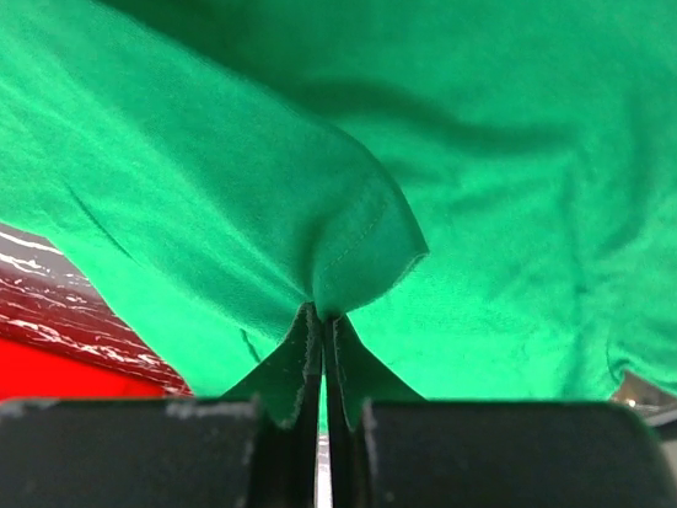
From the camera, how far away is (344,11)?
0.12m

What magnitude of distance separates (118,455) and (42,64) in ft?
0.55

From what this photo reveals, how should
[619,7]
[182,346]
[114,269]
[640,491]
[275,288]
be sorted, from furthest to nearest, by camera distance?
[182,346] → [114,269] → [275,288] → [619,7] → [640,491]

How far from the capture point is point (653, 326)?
21.1 centimetres

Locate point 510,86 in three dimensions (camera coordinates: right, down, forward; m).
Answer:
(0.046, -0.045, 0.130)

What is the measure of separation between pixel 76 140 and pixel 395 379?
0.17 meters

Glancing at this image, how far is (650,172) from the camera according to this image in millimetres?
143

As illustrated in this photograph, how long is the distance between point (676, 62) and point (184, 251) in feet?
0.62

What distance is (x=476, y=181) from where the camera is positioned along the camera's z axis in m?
0.16

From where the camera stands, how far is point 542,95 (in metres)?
0.13

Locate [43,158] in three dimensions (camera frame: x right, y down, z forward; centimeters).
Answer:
(-12.7, -4.1, 20.2)

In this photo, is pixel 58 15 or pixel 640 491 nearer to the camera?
pixel 640 491

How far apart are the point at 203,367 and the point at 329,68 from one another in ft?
1.18

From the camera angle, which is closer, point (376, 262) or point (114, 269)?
point (376, 262)

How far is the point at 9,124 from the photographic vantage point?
0.630 feet

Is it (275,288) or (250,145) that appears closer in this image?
(250,145)

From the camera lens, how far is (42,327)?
0.50 metres

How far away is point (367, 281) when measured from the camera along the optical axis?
152mm

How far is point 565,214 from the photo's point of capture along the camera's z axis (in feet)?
0.55

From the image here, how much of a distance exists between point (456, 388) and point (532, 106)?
249mm

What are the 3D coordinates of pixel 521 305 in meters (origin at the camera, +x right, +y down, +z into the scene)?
(0.085, 0.024, 0.224)

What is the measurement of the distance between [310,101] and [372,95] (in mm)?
20

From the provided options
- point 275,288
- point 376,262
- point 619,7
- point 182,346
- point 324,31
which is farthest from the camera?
point 182,346
